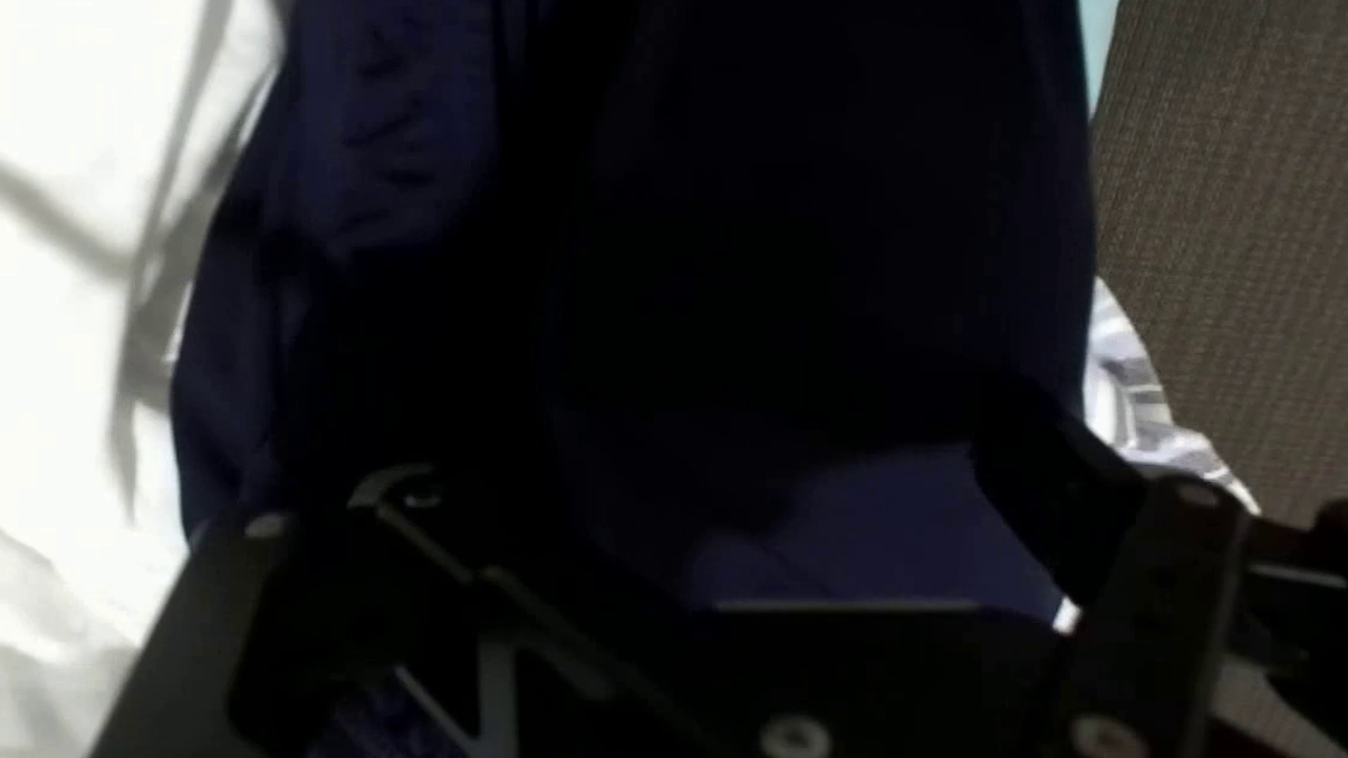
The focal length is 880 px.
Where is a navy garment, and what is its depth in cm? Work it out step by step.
Position in the image: (654, 219)
Opposite edges: (214, 222), (1093, 255)
Span in pixels = √((1093 − 214)² + (255 − 222)²) = 880 px
Physical span ≈ 15.0 cm
Distance from the camera = focal length × physical span / span in pixels = 880 × 15.0 / 880 = 15.0 cm
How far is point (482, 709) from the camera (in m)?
0.101
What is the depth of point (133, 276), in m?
0.136
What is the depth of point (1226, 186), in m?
1.222
